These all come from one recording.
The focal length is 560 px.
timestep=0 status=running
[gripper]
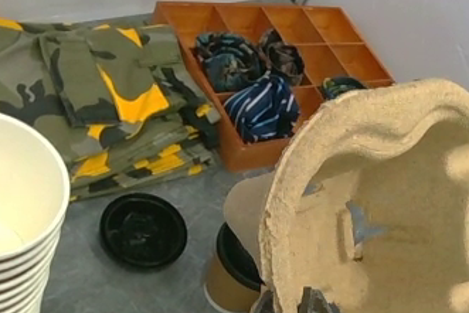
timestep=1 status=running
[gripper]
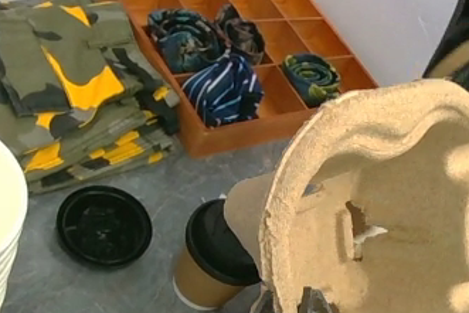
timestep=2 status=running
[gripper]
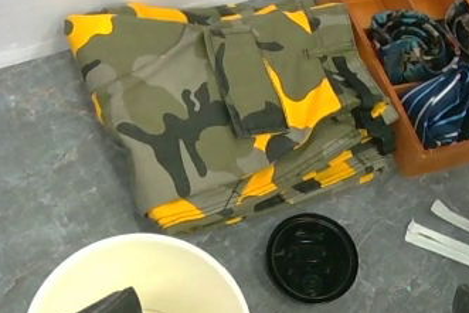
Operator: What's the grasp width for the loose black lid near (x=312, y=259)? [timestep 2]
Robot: about 90 mm
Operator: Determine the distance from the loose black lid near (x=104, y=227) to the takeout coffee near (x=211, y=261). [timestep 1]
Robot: about 139 mm
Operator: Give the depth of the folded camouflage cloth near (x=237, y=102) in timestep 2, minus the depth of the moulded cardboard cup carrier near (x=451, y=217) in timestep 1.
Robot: 368 mm
